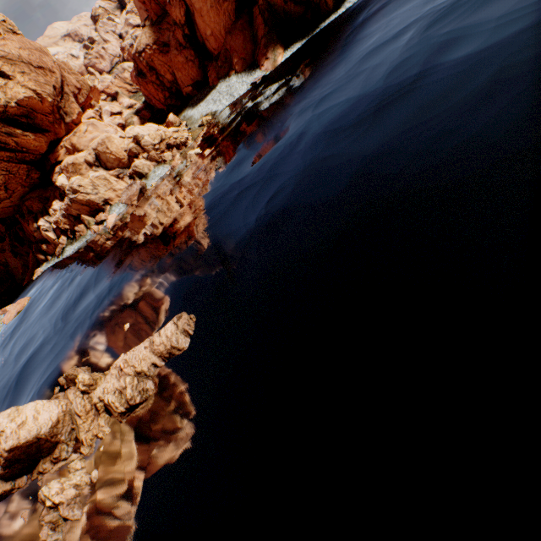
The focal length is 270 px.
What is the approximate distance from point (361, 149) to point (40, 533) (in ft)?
69.3

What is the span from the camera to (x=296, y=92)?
26250mm

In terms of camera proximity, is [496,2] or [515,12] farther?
[496,2]

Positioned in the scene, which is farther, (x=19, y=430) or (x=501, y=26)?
(x=501, y=26)

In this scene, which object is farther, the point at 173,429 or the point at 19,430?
the point at 19,430

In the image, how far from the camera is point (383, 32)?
73.3ft

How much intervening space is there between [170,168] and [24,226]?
35739 mm

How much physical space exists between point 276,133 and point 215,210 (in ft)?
28.1

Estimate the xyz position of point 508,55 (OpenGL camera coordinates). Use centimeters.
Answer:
(1037, 938, -1179)

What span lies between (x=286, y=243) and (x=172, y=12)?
201ft

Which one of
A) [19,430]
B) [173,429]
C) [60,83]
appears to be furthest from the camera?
[60,83]

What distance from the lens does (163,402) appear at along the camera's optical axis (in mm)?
11148

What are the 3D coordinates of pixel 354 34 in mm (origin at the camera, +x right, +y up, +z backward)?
(8318, 23364, -26750)

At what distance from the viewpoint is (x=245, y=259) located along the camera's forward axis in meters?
14.0

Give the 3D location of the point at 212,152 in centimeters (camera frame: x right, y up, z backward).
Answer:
(-657, 1338, -3069)

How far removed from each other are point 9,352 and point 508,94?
1762 inches

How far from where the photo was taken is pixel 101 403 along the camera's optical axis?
12672 mm

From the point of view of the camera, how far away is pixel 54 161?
45938mm

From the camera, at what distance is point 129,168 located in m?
42.5

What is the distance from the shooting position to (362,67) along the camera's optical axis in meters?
20.5

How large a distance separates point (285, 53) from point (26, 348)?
4876 centimetres

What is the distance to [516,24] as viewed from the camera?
12.7 meters

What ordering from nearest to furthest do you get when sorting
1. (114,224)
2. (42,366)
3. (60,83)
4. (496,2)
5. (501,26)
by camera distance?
1. (501,26)
2. (496,2)
3. (42,366)
4. (114,224)
5. (60,83)
